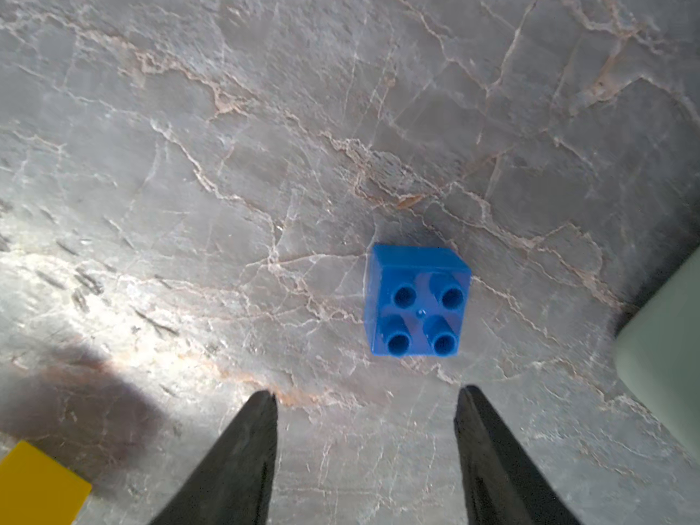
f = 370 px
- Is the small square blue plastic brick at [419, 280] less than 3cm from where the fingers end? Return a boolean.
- False
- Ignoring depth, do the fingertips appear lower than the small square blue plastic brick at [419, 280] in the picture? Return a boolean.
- True
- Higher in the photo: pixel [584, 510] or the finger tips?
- The finger tips
